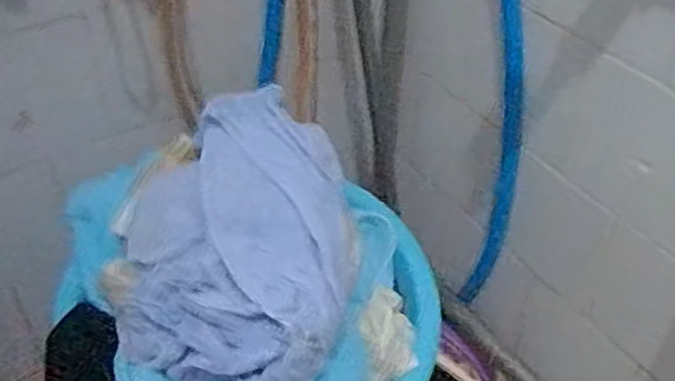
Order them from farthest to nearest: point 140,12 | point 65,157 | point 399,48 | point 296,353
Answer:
1. point 399,48
2. point 65,157
3. point 140,12
4. point 296,353

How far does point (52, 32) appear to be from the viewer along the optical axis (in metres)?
0.679

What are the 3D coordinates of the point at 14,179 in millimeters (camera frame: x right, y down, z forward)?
(-344, -12, 777)

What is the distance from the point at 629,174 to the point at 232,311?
1.278 ft

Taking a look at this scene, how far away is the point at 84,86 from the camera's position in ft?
2.472

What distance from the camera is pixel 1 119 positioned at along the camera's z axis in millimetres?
715

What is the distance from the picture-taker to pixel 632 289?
2.495 feet

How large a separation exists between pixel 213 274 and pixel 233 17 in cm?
35.1

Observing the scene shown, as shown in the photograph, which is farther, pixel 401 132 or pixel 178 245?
pixel 401 132

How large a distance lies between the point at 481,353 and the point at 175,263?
0.549m

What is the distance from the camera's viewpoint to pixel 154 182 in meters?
0.603

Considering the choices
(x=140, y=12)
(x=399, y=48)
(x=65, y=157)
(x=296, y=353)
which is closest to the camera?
(x=296, y=353)

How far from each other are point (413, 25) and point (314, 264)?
40.6 centimetres

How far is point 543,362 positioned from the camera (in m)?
0.914

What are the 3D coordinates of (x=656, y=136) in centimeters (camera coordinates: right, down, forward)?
(27.5, -4.7, 65.3)

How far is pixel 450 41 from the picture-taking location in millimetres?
863

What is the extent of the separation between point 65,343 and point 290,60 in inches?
15.88

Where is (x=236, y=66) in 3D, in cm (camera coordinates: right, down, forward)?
(-11.4, -14.0, 82.9)

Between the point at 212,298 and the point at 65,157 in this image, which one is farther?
the point at 65,157

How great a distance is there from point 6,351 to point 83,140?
298 mm

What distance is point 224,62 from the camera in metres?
0.816

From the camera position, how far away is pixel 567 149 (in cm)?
74.4

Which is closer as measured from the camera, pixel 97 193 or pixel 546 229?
pixel 97 193
